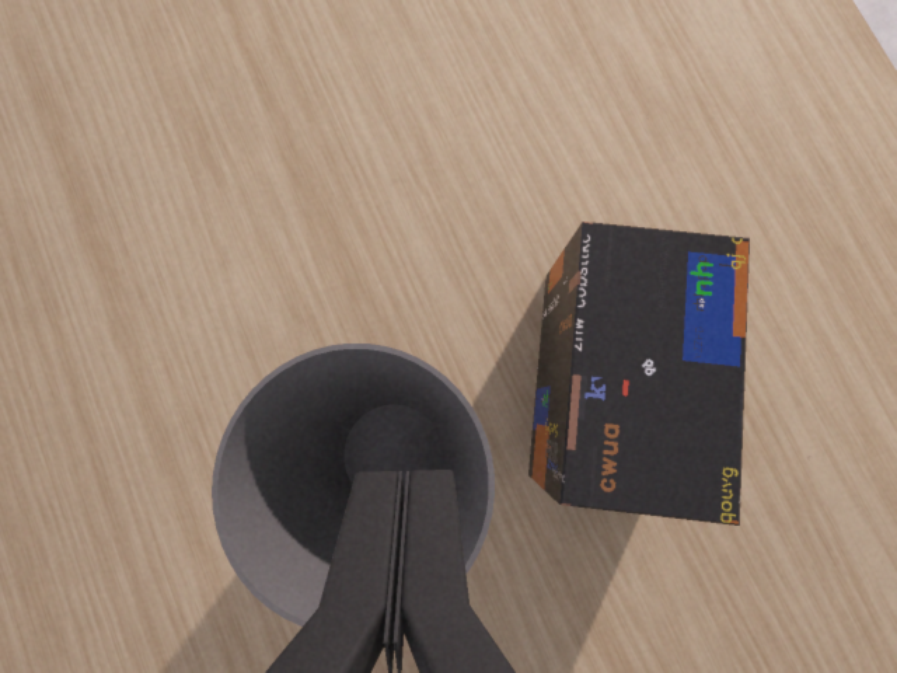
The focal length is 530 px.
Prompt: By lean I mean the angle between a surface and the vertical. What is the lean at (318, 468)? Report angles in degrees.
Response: 10

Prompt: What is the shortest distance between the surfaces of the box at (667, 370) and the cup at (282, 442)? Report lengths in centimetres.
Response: 3

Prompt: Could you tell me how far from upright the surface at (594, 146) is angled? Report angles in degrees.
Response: 90

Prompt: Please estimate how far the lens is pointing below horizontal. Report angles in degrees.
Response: 82

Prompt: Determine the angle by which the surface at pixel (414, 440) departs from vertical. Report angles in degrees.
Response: 90

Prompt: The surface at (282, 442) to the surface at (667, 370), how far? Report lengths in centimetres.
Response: 14

